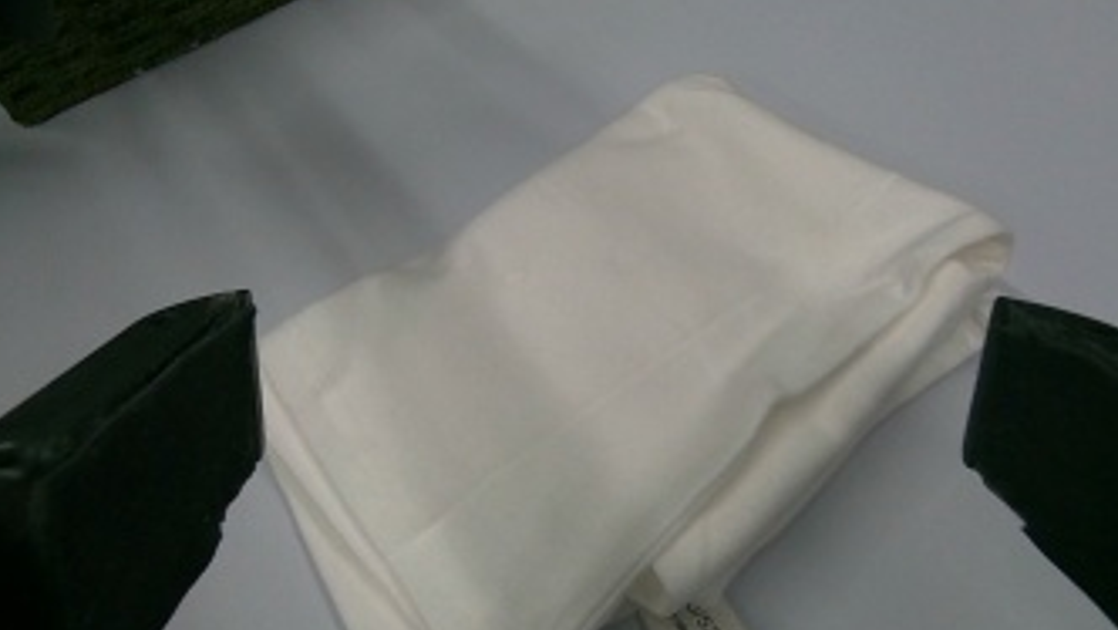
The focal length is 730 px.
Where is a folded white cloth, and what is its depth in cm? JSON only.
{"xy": [634, 362], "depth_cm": 21.1}
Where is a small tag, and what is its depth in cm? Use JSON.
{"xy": [698, 624], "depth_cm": 18.6}
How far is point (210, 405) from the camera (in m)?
0.068
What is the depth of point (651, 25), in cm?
33.9
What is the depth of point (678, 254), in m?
0.228
